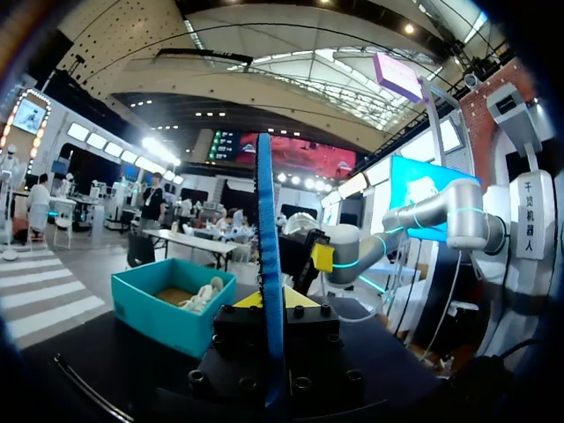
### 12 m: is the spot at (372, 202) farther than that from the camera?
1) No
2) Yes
1

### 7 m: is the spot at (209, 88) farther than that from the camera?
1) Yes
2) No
2

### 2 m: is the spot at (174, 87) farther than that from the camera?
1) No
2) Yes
2

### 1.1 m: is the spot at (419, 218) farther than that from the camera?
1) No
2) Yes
1

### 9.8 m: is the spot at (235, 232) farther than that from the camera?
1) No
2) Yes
1

